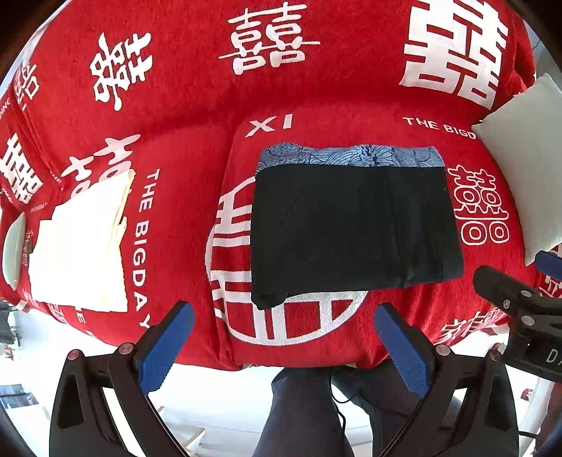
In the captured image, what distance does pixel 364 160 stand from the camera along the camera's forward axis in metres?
0.271

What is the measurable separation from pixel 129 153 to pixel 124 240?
274 millimetres

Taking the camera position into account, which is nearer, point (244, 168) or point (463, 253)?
point (463, 253)

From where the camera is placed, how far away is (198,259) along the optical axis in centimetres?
35.3

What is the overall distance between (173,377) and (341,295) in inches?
36.90

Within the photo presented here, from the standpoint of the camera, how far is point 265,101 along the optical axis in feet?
1.307

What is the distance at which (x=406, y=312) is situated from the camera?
27.8 cm

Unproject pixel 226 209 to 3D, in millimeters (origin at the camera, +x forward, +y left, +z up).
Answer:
(380, 104, 54)

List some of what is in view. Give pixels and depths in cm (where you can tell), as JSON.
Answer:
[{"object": "black pants", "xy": [355, 229], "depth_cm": 24.9}, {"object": "red cover", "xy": [316, 88], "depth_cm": 36.6}, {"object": "folded cream cloth", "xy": [81, 242]}]

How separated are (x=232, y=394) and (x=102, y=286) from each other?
0.707 m

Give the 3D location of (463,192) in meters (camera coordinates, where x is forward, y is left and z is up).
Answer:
(0.305, -0.349, 0.091)

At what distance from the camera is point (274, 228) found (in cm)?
25.9

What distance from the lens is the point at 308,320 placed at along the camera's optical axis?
29.9 cm

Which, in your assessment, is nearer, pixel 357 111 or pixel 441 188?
pixel 441 188

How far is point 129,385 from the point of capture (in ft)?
0.157

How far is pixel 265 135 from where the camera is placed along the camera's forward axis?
0.409m

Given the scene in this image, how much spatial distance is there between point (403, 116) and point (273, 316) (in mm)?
495

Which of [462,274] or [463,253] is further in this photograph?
[463,253]
